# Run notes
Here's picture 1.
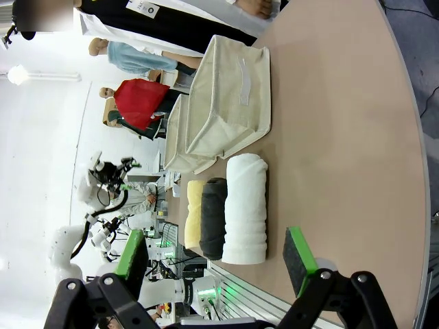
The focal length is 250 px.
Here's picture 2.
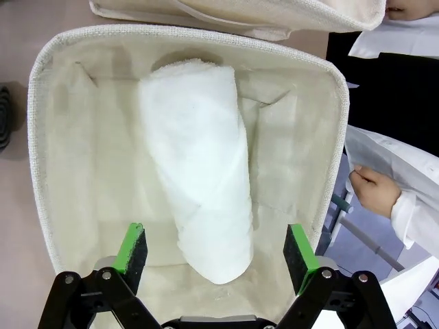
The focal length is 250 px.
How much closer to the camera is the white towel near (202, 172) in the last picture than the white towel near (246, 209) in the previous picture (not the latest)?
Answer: 24.6 cm
